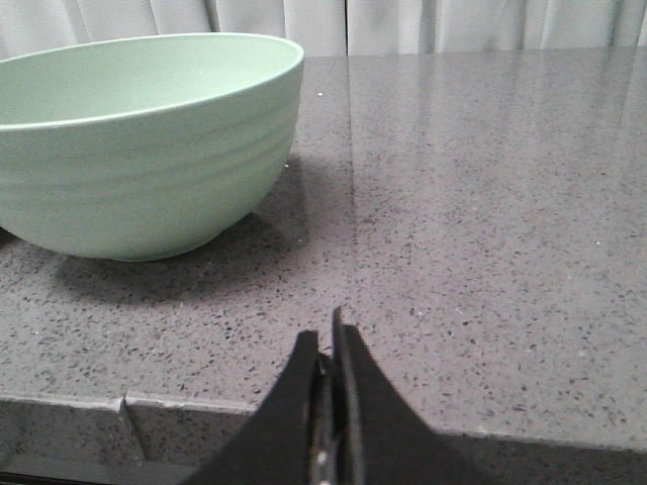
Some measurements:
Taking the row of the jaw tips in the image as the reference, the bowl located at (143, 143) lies above it.
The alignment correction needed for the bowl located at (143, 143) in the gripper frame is 7 cm to the left and 3 cm up.
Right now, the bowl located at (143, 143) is 13 cm from the gripper tips.
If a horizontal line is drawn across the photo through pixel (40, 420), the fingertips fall above it.
